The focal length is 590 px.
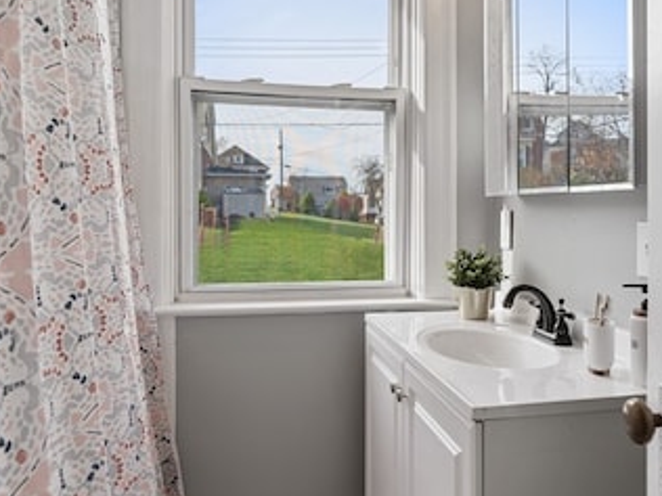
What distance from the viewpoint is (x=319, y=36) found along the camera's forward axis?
6.85ft

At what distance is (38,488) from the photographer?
76cm

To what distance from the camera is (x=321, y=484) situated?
80.4 inches

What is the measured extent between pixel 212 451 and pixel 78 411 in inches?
40.1

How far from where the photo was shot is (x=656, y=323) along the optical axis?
76cm

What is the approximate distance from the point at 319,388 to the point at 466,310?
568mm

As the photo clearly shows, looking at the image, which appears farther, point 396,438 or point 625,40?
point 396,438

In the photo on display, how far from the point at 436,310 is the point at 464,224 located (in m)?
0.32

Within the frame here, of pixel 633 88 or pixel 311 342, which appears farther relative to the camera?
pixel 311 342

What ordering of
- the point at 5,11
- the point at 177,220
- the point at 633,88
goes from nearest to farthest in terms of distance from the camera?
the point at 5,11 → the point at 633,88 → the point at 177,220

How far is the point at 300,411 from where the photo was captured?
201 cm

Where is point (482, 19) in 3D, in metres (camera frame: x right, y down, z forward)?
(0.54, -0.81, 2.00)

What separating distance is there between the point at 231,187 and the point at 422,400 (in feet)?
3.53

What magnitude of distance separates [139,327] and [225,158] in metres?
0.64

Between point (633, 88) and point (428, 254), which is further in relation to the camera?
point (428, 254)

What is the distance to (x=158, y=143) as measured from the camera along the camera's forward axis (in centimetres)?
190

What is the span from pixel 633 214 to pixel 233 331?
49.5 inches

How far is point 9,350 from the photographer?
73cm

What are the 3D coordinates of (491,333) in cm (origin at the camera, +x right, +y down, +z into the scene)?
(45, 24, 163)

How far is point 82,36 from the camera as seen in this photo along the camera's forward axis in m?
1.11

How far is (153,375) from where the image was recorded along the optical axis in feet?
6.01

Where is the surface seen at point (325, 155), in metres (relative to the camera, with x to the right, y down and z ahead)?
(-0.01, -0.33, 2.11)

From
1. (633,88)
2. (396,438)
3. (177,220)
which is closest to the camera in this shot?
(633,88)
